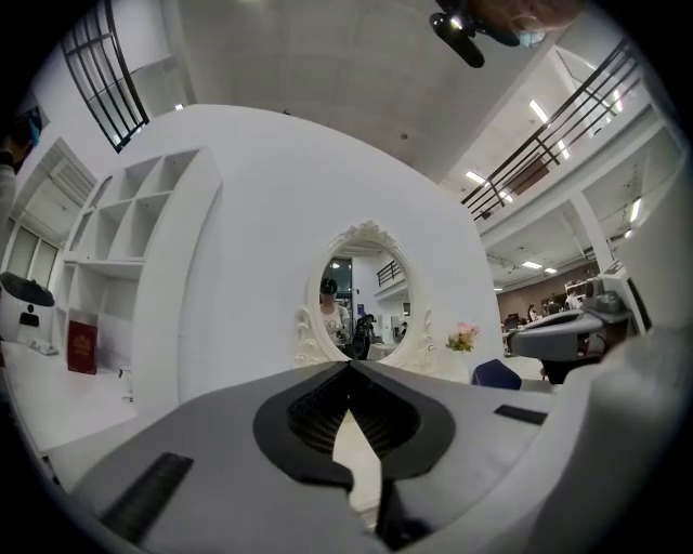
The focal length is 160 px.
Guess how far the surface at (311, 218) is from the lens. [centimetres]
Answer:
81.4
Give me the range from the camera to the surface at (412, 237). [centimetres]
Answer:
93.1
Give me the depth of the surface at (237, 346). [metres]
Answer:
0.556
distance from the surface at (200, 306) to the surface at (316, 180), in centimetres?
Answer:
91.9
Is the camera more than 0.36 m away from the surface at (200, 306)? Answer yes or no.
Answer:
Yes
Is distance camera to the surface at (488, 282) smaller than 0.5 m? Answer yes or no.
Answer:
No
